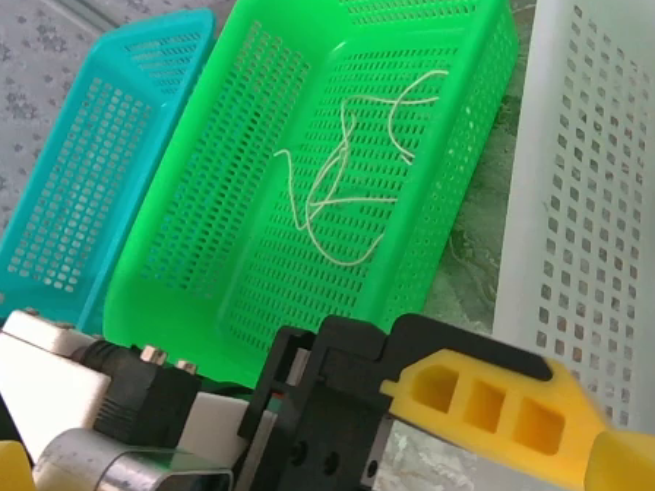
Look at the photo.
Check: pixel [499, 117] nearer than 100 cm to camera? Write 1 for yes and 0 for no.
1
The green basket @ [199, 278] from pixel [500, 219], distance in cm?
26.2
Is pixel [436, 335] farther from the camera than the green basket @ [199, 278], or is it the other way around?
green basket @ [199, 278]
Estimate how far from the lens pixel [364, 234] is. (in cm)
43.5
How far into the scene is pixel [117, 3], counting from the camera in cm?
84.7
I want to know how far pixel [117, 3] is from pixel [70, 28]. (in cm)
8.5
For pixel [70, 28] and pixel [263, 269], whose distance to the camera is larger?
pixel [70, 28]
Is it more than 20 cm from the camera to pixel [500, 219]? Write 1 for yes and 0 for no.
1
